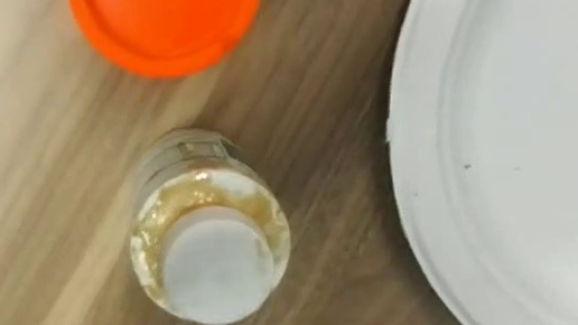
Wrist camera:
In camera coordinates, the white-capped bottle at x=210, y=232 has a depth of 7 inches.
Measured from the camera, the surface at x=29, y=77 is 10 inches away.
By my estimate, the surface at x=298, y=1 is 11 inches from the camera.
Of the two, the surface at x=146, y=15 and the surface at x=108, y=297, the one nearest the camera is the surface at x=146, y=15.
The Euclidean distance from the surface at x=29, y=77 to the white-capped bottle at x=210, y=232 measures 4 inches.
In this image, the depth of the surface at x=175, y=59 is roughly 9 inches.
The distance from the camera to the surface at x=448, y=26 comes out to 11 inches.
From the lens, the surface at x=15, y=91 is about 10 inches away.
